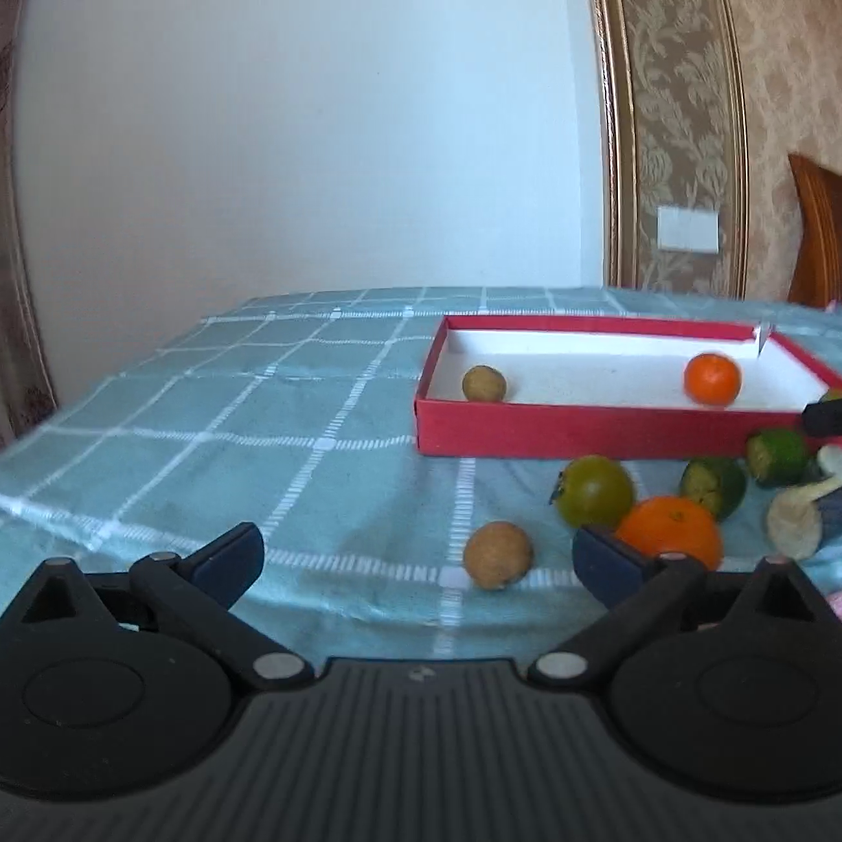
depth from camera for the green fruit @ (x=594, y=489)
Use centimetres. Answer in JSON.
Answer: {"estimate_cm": 19.0}
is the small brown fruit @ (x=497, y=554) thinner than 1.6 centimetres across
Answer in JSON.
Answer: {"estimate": false}
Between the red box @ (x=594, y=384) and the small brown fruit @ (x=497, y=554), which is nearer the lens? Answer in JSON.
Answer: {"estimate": "small brown fruit"}
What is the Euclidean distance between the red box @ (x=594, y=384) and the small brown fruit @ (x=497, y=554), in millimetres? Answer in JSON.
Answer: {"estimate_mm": 218}
